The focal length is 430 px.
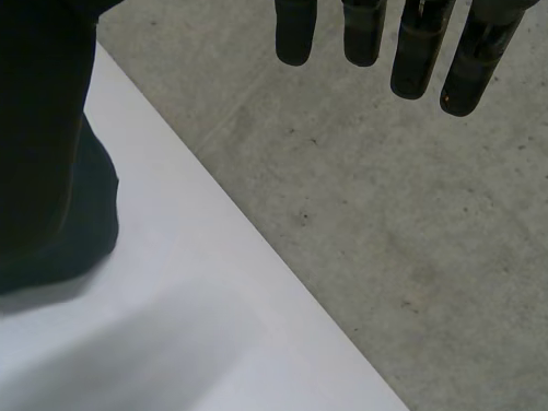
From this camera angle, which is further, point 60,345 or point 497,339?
point 497,339

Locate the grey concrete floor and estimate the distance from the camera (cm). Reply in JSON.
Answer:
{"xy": [458, 258], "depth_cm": 61.2}

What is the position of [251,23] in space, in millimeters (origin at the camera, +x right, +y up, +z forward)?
(-36, 287, 683)

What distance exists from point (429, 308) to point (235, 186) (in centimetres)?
36.0

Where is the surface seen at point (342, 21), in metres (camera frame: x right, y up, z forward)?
(0.101, 0.270, 0.632)

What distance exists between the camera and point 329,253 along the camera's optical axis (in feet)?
2.233

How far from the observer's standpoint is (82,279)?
0.456 m

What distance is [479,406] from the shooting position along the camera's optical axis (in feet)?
2.058

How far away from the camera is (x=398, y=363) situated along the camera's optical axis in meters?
0.664

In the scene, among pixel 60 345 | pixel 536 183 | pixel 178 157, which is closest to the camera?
pixel 60 345

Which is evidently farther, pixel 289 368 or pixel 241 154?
pixel 241 154

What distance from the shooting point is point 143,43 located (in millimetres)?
756

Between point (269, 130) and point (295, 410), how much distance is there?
16.15 inches

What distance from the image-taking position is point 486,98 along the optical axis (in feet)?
1.889

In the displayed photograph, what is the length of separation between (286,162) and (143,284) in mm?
299

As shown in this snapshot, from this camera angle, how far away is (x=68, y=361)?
400 mm

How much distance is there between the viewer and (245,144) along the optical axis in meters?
0.710

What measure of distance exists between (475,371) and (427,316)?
0.342 feet
